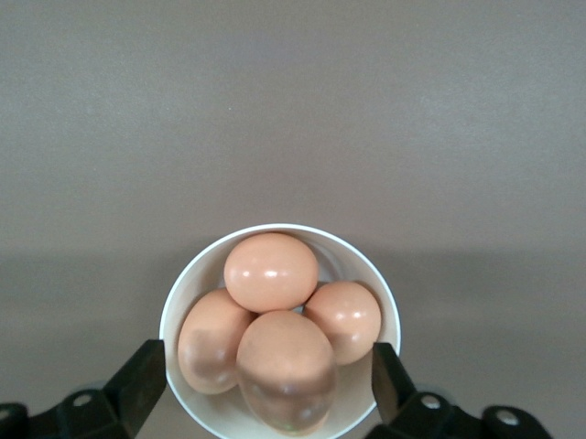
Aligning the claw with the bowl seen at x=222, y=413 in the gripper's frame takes 0.027 metres to the left and 0.043 metres down.
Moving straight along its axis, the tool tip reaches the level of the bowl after 0.015 metres.
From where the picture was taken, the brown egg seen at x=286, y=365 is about 0.148 metres away.
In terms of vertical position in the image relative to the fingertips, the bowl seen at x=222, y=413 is further down.
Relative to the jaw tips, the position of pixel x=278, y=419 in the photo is lower.
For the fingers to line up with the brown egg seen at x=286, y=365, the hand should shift 0.007 metres to the right.
